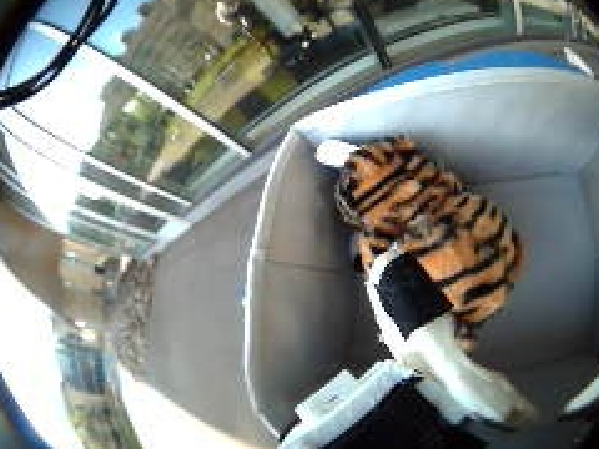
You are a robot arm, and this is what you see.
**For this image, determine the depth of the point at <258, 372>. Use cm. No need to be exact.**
11cm

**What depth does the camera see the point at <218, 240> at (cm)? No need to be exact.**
190cm

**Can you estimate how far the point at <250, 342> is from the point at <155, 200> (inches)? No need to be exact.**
105in

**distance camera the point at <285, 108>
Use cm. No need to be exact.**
132cm

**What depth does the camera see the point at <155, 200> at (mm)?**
2050mm

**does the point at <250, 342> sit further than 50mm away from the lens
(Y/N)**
Y

